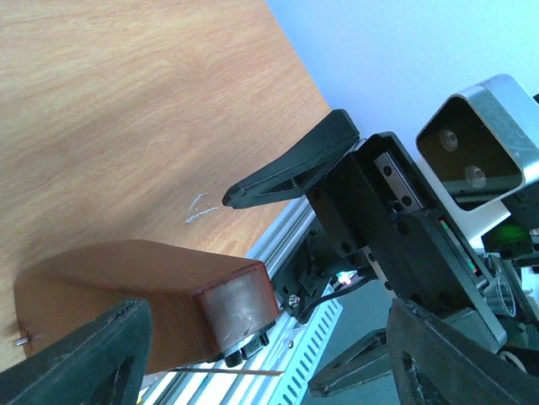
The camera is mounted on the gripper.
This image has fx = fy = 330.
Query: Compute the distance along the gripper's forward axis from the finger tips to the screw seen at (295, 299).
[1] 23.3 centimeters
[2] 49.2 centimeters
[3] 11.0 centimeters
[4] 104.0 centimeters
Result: 1
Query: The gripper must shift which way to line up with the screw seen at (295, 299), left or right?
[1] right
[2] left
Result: 1
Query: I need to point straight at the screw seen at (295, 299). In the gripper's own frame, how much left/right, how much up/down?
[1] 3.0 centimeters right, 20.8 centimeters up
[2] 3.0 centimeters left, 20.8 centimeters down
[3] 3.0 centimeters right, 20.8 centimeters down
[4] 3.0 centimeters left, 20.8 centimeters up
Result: 3
